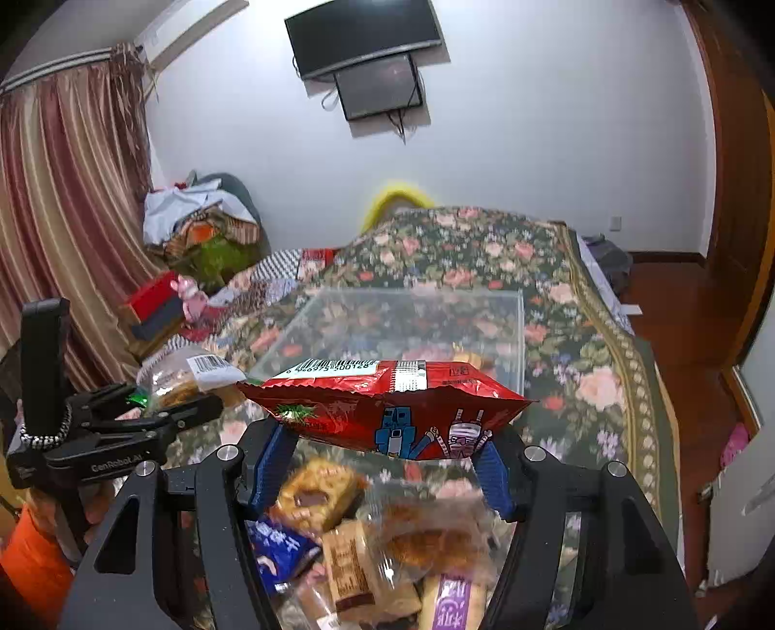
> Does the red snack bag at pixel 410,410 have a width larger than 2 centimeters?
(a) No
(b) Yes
b
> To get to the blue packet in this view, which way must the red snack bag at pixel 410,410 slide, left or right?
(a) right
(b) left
b
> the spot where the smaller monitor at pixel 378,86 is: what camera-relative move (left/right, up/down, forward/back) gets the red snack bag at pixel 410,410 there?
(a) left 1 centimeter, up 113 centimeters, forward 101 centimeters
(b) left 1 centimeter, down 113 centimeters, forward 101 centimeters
a
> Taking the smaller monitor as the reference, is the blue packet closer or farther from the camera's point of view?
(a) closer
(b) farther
a
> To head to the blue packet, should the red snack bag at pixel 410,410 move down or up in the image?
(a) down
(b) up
a
